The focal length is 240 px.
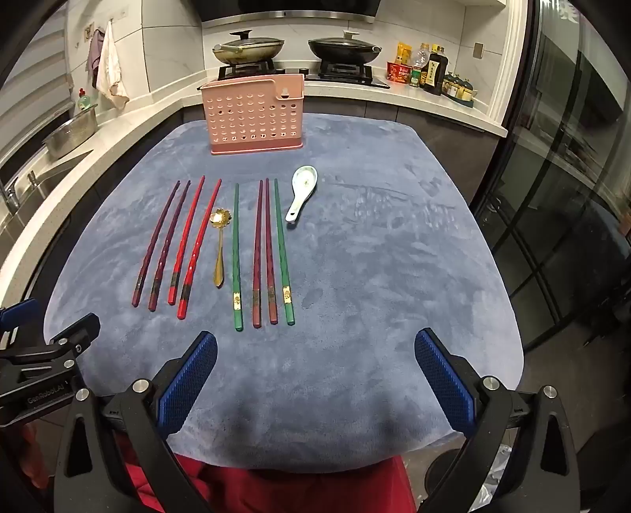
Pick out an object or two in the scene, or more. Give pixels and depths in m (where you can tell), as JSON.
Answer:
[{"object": "white ceramic spoon", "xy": [302, 191], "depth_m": 0.340}, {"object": "glass door", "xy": [571, 197]}, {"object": "gold spoon", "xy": [219, 248], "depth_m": 0.281}, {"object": "blue cloth", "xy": [394, 276], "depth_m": 0.265}, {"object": "pink perforated utensil holder", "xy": [252, 114], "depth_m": 0.369}]

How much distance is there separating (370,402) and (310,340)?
79 millimetres

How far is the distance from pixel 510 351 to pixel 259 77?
58.0 cm

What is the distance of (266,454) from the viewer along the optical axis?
0.152 m

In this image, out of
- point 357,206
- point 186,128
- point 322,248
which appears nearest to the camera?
point 322,248

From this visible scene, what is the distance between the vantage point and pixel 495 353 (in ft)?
0.680

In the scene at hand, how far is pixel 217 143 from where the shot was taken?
41.0 cm

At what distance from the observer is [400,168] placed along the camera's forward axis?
0.417m

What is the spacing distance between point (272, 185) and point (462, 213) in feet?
1.026

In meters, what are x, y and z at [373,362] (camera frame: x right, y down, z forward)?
(0.051, 0.088, 0.207)

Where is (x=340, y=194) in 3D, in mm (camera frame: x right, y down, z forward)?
(35, -106, 353)

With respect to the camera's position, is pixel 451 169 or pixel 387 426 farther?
pixel 451 169

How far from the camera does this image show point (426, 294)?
0.830 ft

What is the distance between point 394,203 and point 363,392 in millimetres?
268

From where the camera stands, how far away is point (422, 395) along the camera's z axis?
186 mm

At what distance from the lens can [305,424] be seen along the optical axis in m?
0.171

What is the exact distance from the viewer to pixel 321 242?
0.292 m

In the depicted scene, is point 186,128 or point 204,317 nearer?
point 204,317
